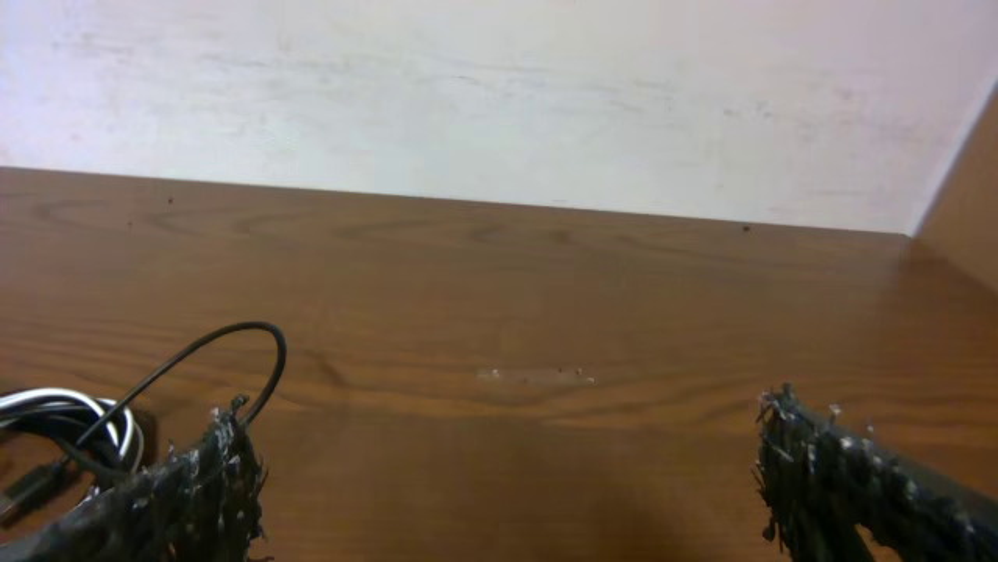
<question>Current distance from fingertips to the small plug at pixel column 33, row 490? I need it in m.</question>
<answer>Around 0.281 m</answer>
